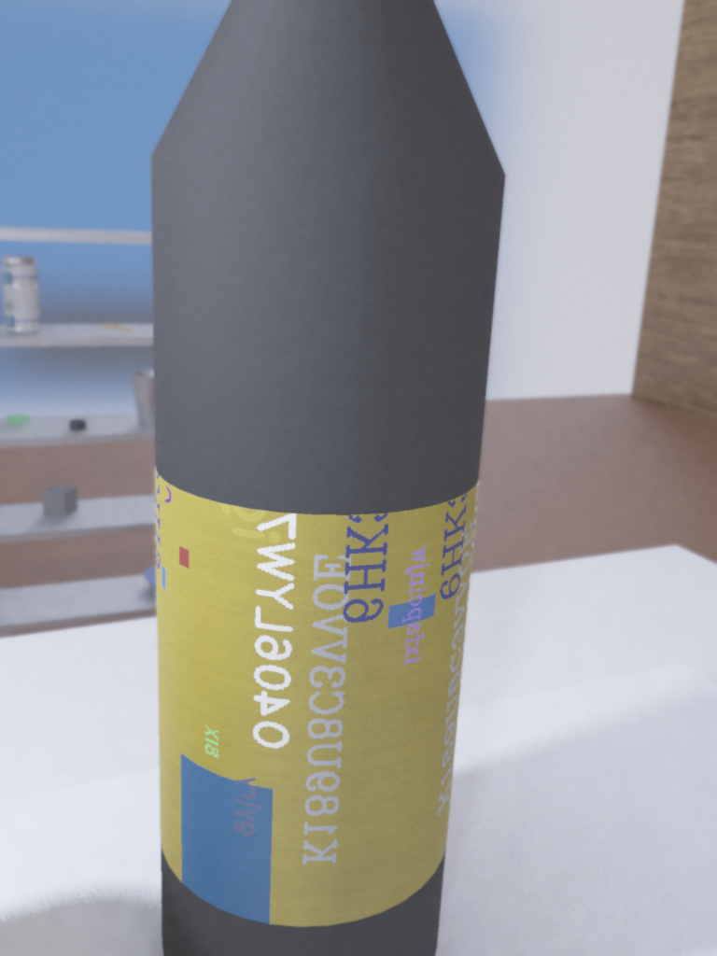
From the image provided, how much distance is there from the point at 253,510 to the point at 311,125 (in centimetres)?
8.5

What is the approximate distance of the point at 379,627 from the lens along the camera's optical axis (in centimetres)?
22.2

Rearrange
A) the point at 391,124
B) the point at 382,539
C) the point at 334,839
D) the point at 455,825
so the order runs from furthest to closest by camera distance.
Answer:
the point at 455,825, the point at 334,839, the point at 382,539, the point at 391,124

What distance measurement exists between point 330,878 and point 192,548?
0.310ft

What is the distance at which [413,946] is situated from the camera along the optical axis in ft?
0.864

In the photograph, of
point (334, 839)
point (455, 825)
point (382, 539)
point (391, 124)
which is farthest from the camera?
point (455, 825)

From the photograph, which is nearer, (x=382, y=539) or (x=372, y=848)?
(x=382, y=539)

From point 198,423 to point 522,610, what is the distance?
368mm

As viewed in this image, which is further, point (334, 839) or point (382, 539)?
point (334, 839)

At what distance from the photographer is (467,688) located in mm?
451

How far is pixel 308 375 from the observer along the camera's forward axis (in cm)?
20.2

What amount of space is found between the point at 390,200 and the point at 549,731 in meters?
0.293

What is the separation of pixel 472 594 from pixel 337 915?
33.2 centimetres

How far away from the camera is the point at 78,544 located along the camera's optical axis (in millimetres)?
2858

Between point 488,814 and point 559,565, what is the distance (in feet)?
0.934

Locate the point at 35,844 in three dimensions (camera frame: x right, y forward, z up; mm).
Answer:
(-115, 327, -131)

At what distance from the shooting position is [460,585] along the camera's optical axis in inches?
9.50

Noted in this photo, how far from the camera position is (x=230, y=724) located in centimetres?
23.0

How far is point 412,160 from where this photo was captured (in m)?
0.193

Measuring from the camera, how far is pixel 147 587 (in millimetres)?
2055

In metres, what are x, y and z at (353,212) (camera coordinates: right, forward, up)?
(-0.001, 0.192, 0.056)

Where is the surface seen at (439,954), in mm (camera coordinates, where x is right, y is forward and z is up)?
(25, 288, -149)
